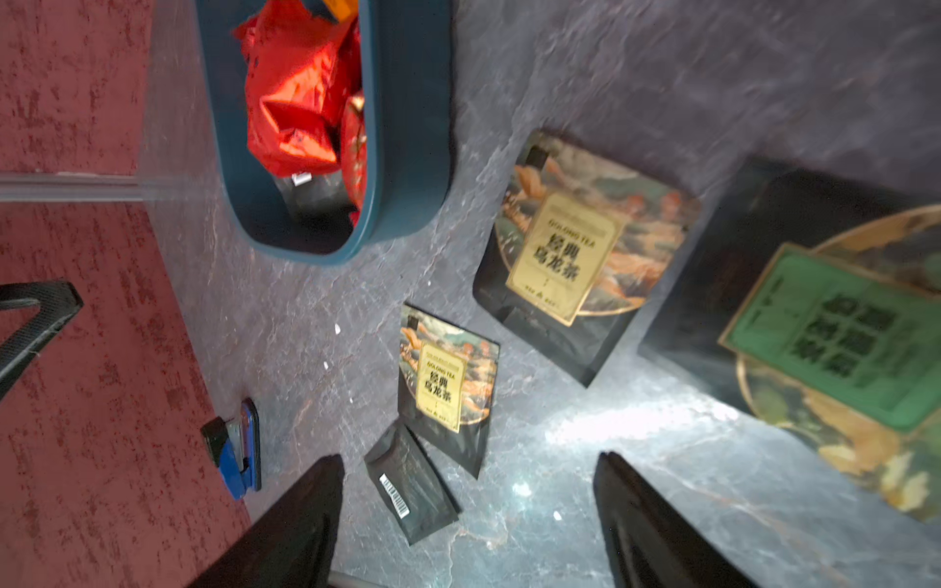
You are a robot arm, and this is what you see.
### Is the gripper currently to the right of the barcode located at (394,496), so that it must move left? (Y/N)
Y

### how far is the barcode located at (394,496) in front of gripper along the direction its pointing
11.6 centimeters

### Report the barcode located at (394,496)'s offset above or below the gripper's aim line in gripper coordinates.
down by 18.9 centimeters

